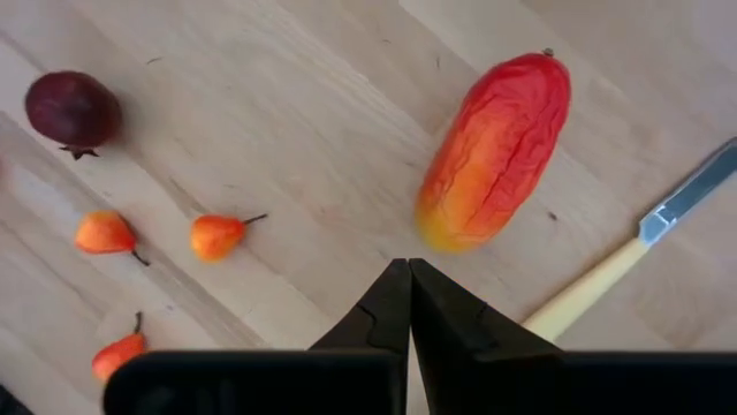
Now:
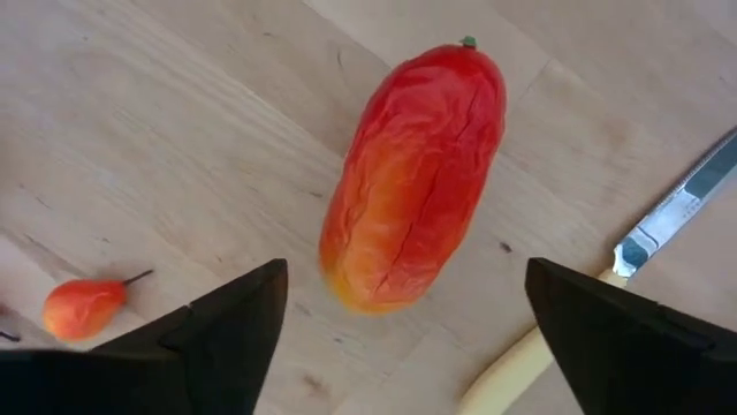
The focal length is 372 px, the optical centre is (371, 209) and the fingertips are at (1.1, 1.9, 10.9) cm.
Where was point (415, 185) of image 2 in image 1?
[505, 147]
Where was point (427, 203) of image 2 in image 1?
[512, 160]
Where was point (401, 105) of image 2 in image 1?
[500, 90]
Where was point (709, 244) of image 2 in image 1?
[715, 225]
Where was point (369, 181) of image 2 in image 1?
[471, 141]
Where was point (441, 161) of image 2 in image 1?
[525, 131]
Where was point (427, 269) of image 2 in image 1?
[507, 209]
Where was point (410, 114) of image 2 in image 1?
[506, 97]
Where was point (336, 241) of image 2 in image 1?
[438, 187]
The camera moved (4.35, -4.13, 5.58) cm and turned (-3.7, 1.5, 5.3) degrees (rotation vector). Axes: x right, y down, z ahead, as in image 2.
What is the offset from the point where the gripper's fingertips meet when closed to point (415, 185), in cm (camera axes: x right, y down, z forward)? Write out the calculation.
Same point in image 1: (505, 147)
Lens distortion: small
Without the rotation = (505, 147) rotated by (3.7, -1.5, -5.3) degrees = (488, 111)
Parallax in y = 111 - 185 = -74 px
Pixels from centre = 111 - 209 = -98 px
Depth = (focal length * move down - pixels from centre * move ahead) / parallax = (372 * (-4.13) - (-98) * 5.58) / (-74) = (-1536.36 - (-546.84)) / (-74) = -989.52 / (-74) = 13.4 cm
Right of the camera = (x - centre x) * depth / focal length = (415 - 371) * 13.4 / 372 = 1.6 cm
Down from the camera = (y - centre y) * depth / focal length = (185 - 209) * 13.4 / 372 = -0.9 cm
Offset = (right, down, depth) - fingertips = (1.6, -0.9, 13.4) - (1.1, 1.9, 10.9) = (0.5, -2.8, 2.5) cm
Between the fingers? no
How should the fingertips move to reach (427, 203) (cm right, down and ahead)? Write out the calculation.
Same point in image 1: (512, 160)
Lens distortion: small
Without the rotation = (512, 160) rotated by (3.7, -1.5, -5.3) degrees = (496, 123)
Parallax in y = 123 - 203 = -80 px
Pixels from centre = 123 - 209 = -86 px
Depth = (focal length * move down - pixels from centre * move ahead) / parallax = (372 * (-4.13) - (-86) * 5.58) / (-80) = (-1536.36 - (-479.88)) / (-80) = -1056.48 / (-80) = 13.2 cm
Right of the camera = (x - centre x) * depth / focal length = (427 - 371) * 13.2 / 372 = 2.0 cm
Down from the camera = (y - centre y) * depth / focal length = (203 - 209) * 13.2 / 372 = -0.2 cm
Offset = (right, down, depth) - fingertips = (2.0, -0.2, 13.2) - (1.1, 1.9, 10.9) = (0.9, -2.1, 2.3) cm
Between the fingers? no
